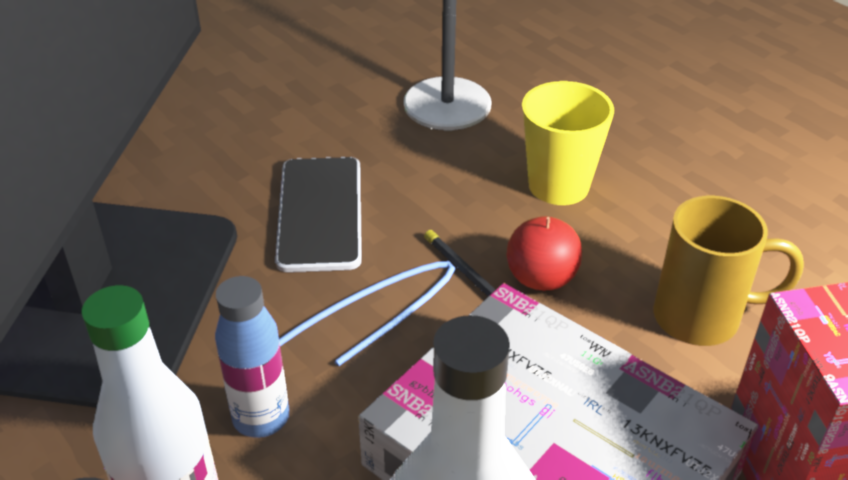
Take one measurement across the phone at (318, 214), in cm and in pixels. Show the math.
Real size: about 7.2 cm
Opposite edges: (279, 214), (359, 214)
Size in pixels = 359 - 279 = 80 px
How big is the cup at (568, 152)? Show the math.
Real size: about 11.1 cm
Opposite edges: (568, 82), (568, 203)
Size in pixels = 203 - 82 = 121 px
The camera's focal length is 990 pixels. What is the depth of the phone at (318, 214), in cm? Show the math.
Distance from the camera = focal length * real size / size in pixels = 990 * 7.2 / 80 = 89.1 cm
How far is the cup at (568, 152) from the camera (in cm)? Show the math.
Distance from the camera = focal length * real size / size in pixels = 990 * 11.1 / 121 = 90.8 cm
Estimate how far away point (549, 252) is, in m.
0.793
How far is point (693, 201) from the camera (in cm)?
76.7
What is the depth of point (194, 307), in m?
0.804
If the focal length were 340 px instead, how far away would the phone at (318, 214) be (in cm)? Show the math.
Distance from the camera = focal length * real size / size in pixels = 340 * 7.2 / 80 = 30.6 cm
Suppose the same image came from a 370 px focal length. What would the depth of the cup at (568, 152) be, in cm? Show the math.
Distance from the camera = focal length * real size / size in pixels = 370 * 11.1 / 121 = 33.9 cm
